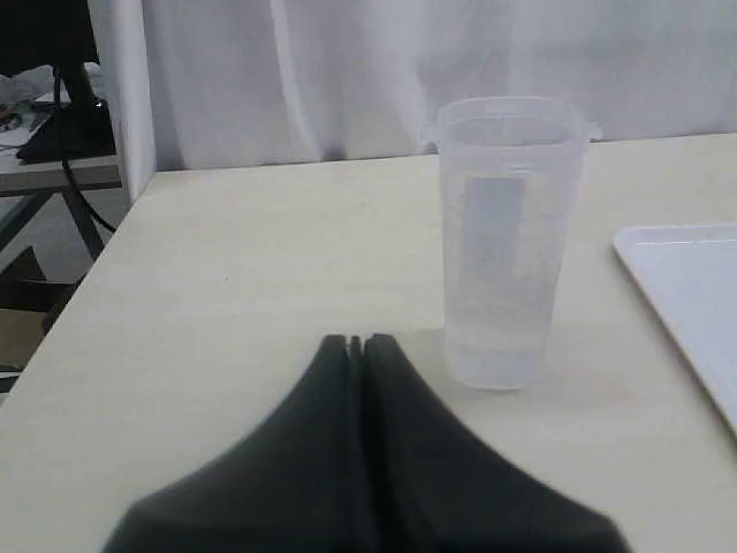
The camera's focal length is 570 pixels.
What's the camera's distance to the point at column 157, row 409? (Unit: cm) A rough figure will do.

Around 37 cm.

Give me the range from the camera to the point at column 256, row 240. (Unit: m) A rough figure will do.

Somewhere near 0.54 m.

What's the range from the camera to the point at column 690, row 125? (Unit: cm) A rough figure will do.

68 cm.

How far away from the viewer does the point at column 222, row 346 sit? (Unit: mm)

The depth is 414 mm.

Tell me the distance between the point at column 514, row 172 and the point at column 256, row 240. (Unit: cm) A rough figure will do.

~32 cm

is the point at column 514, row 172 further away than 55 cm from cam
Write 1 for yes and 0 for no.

0

